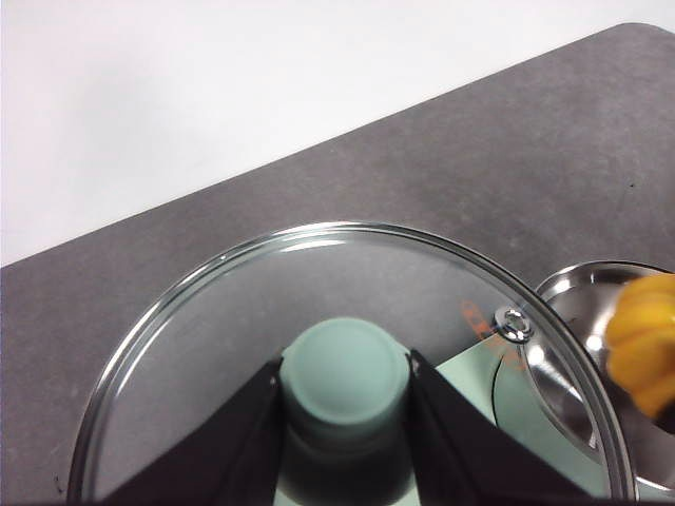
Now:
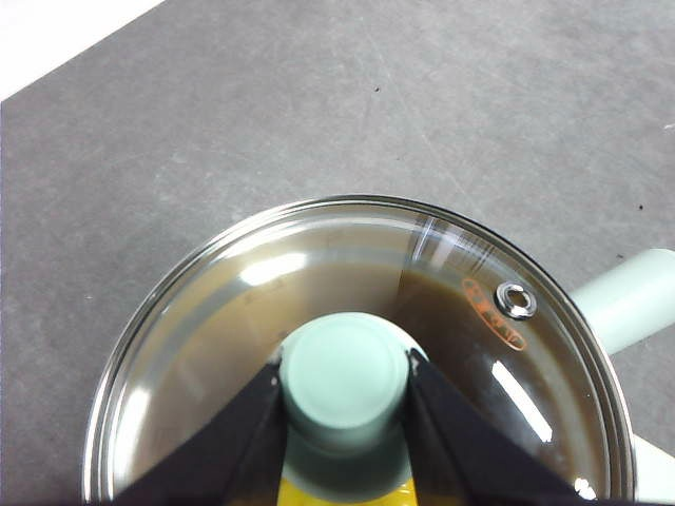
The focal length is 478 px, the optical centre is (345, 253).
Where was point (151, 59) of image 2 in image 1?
[462, 122]
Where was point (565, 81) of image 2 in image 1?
out of view
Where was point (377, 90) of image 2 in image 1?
[631, 185]
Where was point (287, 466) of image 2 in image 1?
moved
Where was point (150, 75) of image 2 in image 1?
[461, 133]
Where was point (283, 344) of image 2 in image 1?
moved
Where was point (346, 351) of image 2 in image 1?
moved
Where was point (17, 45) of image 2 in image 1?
[385, 94]
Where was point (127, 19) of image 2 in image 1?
[448, 90]
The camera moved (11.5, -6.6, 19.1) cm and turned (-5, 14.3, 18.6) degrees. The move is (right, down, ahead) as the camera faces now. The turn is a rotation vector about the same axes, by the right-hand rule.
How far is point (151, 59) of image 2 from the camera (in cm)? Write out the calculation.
In image 1: (462, 122)
Lens distortion: small
Corrected for the turn = (462, 122) rotated by (5, -14.3, -18.6) degrees = (289, 67)
Parallax in x = 289 - 151 = 138 px
Pixels from centre = 289 - 345 = -56 px
Depth = (focal length × move right - pixels from centre × move ahead) / parallax = (478 × 11.5 - (-56) × 19.1) / 138 = (5497 - (-1069.6)) / 138 = 6566.6 / 138 = 47.6 cm
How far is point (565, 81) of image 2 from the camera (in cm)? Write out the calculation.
In image 1: out of view, so can't triangulate
Depth by eye ≈ 44.3 cm
